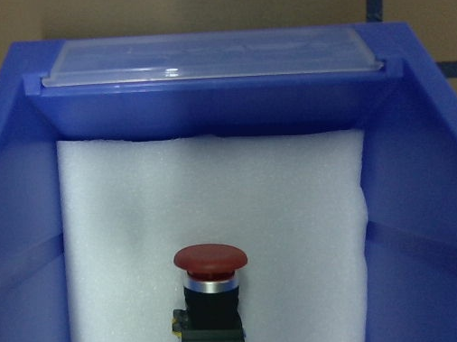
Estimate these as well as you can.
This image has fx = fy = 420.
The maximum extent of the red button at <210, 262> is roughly 3.7 cm.
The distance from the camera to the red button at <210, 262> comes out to 20.8 cm.
